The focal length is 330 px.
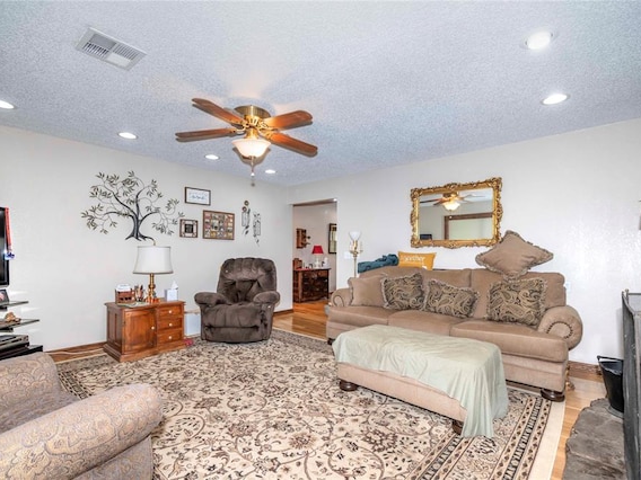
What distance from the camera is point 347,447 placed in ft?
6.58

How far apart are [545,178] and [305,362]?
332cm

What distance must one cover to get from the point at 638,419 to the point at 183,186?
5.10 m

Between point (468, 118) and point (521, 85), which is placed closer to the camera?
point (521, 85)

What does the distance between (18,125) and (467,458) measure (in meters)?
4.91

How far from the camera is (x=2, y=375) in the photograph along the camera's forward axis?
5.17ft

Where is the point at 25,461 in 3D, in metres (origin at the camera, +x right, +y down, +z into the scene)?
(-0.76, 0.57, 0.85)

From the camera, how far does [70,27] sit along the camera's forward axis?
6.09ft

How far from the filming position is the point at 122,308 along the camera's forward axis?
12.1 ft

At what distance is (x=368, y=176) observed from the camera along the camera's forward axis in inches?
204

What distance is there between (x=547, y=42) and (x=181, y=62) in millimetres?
2274

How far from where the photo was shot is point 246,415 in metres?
2.39

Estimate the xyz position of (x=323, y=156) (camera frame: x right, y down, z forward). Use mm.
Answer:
(39, -1113, 4328)

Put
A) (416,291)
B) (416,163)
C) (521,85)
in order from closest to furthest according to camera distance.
1. (521,85)
2. (416,291)
3. (416,163)

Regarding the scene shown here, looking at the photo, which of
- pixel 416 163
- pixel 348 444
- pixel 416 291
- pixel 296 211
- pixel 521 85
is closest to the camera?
pixel 348 444

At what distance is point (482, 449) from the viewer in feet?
6.56

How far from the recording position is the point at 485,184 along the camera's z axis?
3.97m

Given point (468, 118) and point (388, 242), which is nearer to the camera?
point (468, 118)

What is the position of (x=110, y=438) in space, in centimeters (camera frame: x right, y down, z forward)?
(-67, 64, 105)

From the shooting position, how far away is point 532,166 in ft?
12.0

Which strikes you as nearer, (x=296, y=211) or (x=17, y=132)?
(x=17, y=132)

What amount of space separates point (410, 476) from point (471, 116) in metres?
2.88

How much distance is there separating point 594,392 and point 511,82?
8.86 feet
